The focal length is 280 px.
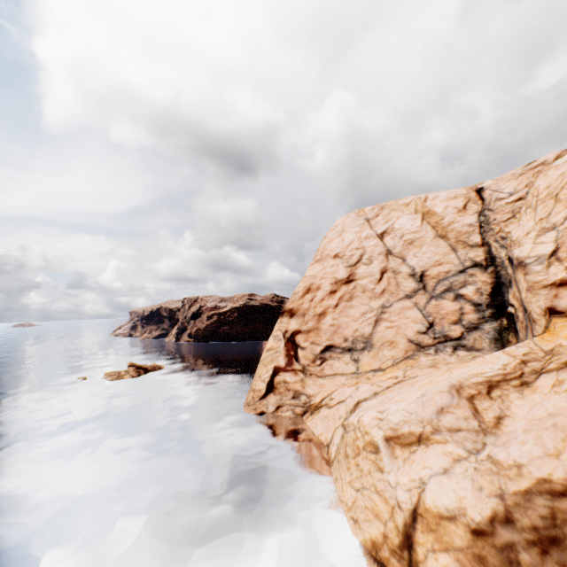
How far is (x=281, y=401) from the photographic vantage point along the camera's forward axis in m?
31.2

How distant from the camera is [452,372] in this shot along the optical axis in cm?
1831

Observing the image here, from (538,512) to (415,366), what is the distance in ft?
67.0

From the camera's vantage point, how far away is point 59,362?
64.4 m

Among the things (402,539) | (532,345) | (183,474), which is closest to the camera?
(402,539)

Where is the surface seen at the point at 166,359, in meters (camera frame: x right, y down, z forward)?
(-26.76, 17.27, 64.62)

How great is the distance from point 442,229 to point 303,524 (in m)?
34.1

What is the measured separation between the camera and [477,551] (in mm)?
10414

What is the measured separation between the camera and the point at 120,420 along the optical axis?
2988 centimetres

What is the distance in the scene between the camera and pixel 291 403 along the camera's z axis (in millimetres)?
30750

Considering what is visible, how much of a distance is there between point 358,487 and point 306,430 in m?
11.2

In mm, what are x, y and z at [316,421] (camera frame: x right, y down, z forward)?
(3118, 12930, 26609)

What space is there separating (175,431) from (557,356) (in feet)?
95.4

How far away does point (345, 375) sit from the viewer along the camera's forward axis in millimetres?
35469

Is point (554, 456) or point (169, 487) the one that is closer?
point (554, 456)

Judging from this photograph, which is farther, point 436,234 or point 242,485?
point 436,234

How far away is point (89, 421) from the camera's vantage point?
97.9 ft

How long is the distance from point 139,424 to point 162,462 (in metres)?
8.83

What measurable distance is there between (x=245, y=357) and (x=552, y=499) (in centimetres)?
5738

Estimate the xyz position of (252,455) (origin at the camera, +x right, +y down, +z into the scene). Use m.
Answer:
(-2.37, 13.38, 22.02)

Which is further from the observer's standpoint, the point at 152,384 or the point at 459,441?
the point at 152,384

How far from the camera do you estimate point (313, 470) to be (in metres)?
19.8

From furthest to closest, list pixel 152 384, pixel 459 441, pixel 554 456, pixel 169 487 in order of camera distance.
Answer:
pixel 152 384, pixel 169 487, pixel 459 441, pixel 554 456
